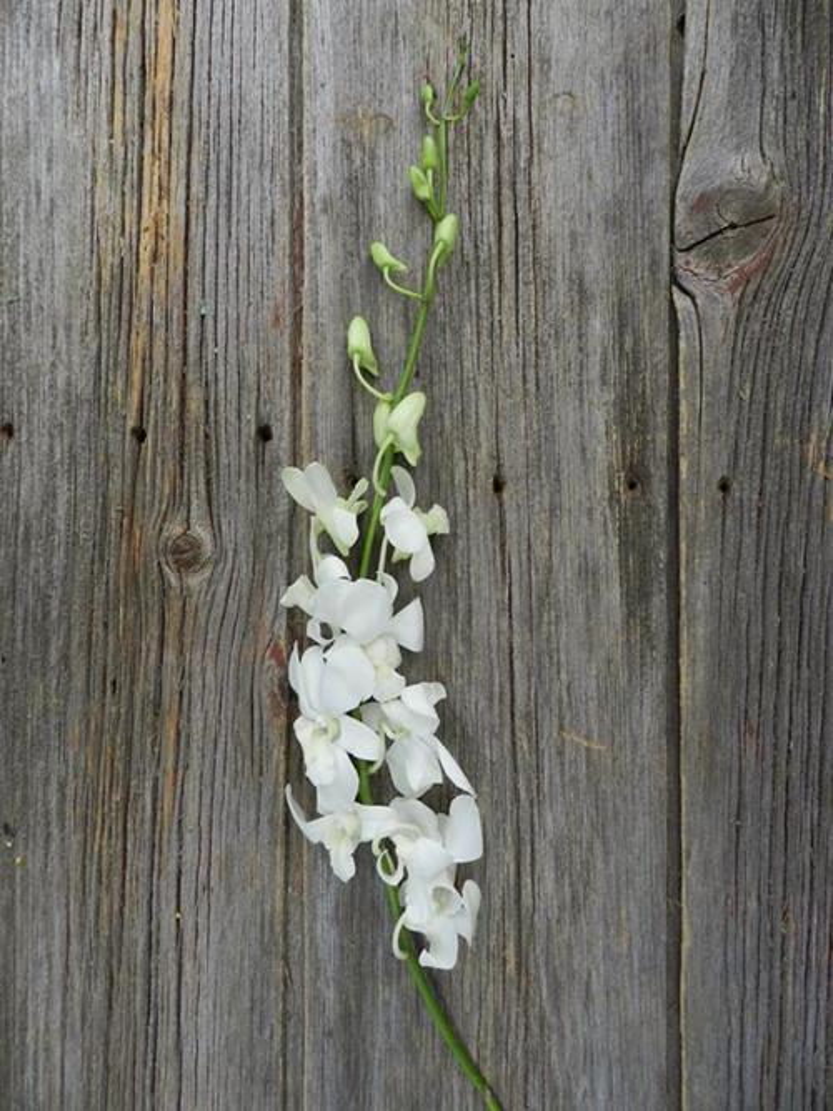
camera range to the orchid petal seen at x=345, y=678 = 57 centimetres.
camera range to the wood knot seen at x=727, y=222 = 60 centimetres.
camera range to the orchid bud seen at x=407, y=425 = 58 centimetres.
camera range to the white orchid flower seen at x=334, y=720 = 58 centimetres.
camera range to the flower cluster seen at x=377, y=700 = 59 centimetres.
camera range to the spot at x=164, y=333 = 62 centimetres.
